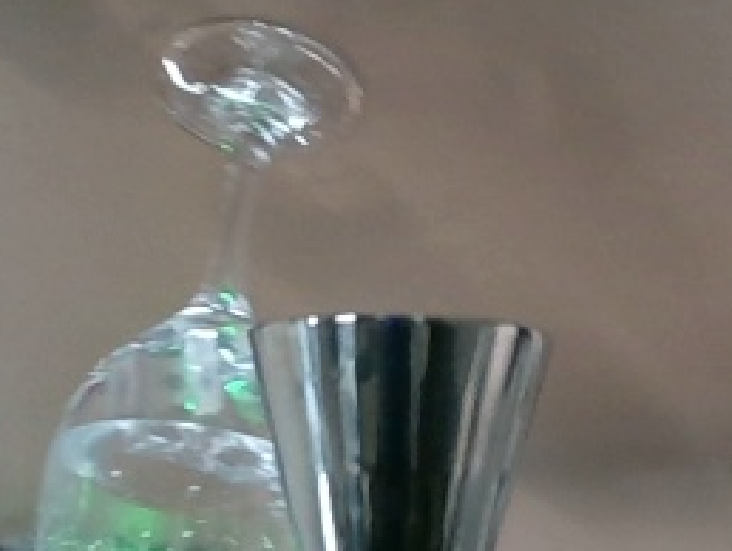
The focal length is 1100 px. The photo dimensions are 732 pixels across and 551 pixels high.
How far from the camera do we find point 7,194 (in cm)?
45.6

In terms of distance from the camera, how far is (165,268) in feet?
1.631

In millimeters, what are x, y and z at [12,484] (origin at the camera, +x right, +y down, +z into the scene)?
(-241, 143, 776)

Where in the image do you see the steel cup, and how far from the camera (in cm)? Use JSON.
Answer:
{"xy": [398, 461], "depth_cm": 13.3}

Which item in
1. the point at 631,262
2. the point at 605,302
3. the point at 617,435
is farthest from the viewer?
the point at 617,435

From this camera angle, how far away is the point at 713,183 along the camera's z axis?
0.401 m

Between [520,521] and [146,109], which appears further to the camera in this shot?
[520,521]

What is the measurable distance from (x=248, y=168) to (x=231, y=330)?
0.111 meters

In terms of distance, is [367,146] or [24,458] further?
[24,458]

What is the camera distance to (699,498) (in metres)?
0.687

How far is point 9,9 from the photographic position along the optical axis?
36.2cm

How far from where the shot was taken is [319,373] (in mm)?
136

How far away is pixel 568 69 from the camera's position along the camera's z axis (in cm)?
35.7

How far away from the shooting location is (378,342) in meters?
0.133

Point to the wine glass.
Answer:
[180,455]

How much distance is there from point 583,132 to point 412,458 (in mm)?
272

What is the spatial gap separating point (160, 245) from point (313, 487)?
353mm

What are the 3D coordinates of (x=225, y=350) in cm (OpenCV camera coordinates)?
(-4.0, 2.2, 32.5)
